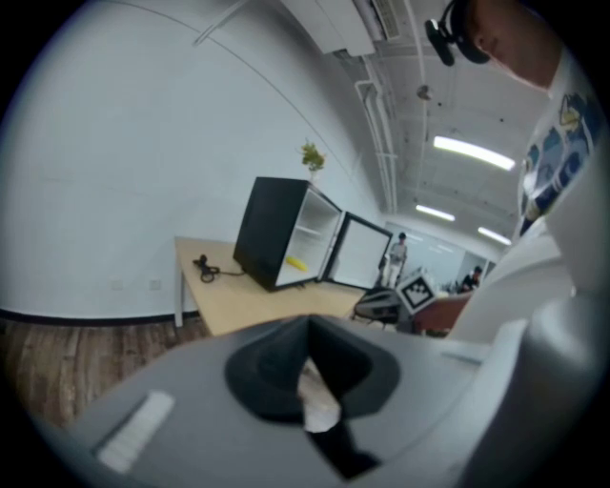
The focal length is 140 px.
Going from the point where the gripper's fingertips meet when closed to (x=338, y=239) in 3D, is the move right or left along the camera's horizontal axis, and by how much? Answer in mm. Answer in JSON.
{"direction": "right", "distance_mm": 186}

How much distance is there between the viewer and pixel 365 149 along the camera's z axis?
264.7 cm

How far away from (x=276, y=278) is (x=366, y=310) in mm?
369

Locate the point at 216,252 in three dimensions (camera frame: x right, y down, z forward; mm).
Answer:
(-541, 50, 791)

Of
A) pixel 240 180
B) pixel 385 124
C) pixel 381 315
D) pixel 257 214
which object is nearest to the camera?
pixel 381 315

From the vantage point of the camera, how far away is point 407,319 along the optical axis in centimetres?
23.8

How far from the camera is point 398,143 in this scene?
2370 mm

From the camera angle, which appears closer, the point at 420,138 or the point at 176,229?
the point at 176,229

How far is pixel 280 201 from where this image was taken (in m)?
0.57

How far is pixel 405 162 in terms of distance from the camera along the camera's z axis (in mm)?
3570

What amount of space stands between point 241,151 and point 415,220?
603.0cm

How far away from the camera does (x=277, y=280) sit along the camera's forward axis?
2.013ft

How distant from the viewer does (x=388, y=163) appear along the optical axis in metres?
2.68

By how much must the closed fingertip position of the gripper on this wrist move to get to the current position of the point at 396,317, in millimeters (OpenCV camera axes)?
(187, 106, 149)

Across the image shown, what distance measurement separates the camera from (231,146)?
2.770 ft

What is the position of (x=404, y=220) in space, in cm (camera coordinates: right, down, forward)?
(386.0, -91.6, 496.1)

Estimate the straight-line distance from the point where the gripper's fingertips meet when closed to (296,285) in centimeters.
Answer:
62.1

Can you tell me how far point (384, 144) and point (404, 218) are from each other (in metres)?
3.83

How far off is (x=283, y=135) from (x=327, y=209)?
933mm

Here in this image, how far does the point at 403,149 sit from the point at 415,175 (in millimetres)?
1467

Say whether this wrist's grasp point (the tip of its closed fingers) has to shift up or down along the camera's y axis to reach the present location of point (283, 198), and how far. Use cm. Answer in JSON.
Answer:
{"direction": "up", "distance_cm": 23.7}

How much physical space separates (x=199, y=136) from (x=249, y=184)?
507 mm

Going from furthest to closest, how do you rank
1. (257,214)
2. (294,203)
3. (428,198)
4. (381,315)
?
(428,198) > (257,214) > (294,203) > (381,315)

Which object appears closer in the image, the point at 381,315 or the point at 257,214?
the point at 381,315

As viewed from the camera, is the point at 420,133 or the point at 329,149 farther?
the point at 420,133

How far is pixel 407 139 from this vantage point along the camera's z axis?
270.3 cm

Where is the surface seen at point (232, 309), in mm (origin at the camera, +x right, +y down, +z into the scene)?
(-236, 210, 407)
